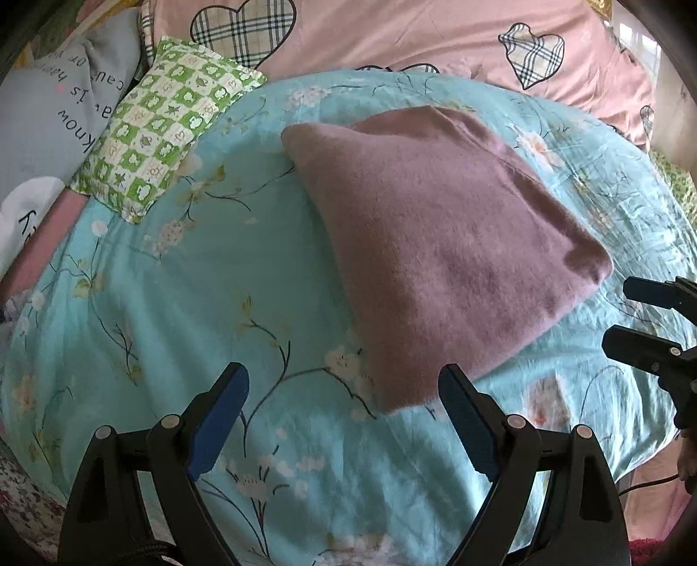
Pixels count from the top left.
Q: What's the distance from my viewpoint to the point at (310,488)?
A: 5.9 inches
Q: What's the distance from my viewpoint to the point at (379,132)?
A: 10.9 inches
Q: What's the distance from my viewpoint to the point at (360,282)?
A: 7.2 inches
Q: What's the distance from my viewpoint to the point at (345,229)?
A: 7.5 inches
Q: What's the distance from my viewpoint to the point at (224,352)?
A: 8.1 inches
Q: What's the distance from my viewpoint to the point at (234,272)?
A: 9.7 inches
